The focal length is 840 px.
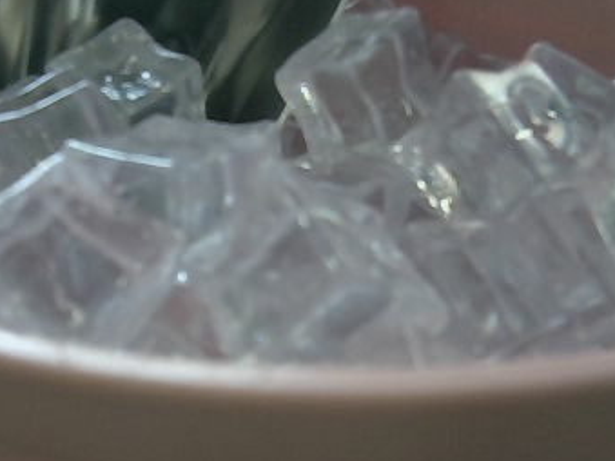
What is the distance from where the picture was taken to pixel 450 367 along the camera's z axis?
7.4 cm

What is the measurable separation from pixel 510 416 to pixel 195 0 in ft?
0.43

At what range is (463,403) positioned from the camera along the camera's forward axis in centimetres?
7.2

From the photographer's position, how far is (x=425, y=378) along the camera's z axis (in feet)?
0.24

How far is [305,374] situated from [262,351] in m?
0.06

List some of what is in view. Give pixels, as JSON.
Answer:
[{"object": "ice", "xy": [307, 209]}]

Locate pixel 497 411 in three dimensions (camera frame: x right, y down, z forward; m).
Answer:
(0.017, 0.016, 0.073)

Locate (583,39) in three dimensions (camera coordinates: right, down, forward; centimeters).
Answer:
(7.1, -4.9, 22.3)

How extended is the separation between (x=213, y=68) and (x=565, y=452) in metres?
0.12

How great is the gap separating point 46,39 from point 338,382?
0.422 feet

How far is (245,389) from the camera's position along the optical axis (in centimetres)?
7.2

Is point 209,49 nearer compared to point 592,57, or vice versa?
point 209,49

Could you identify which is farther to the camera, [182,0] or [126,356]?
[182,0]

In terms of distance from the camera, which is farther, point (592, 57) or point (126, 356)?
point (592, 57)

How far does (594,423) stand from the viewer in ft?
0.26

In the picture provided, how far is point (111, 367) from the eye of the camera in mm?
75

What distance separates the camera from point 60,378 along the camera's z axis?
7.6 centimetres

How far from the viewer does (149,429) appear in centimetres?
7.9
